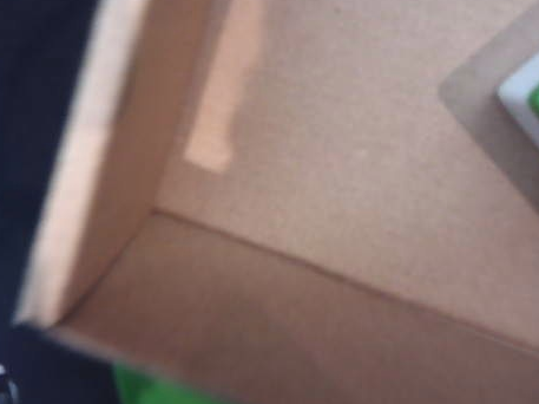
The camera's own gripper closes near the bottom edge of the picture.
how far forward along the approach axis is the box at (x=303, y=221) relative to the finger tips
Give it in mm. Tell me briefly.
48 millimeters ahead.
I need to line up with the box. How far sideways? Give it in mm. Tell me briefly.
That's 34 millimeters right.
